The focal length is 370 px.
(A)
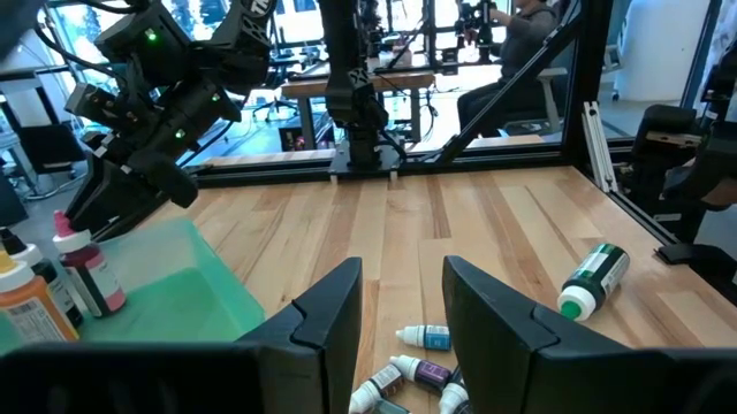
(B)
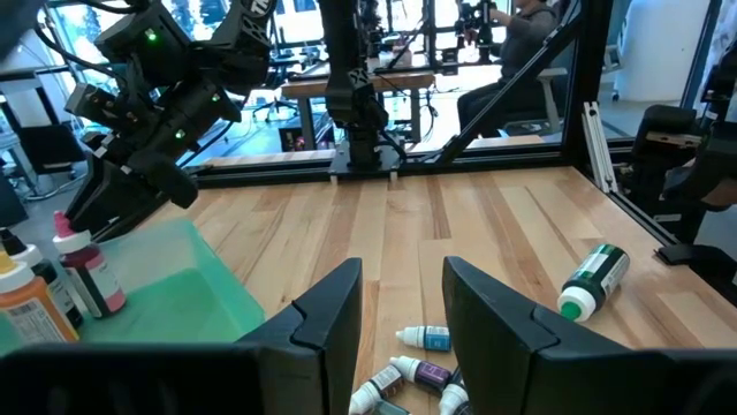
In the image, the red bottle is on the left.
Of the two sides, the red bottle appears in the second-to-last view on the left.
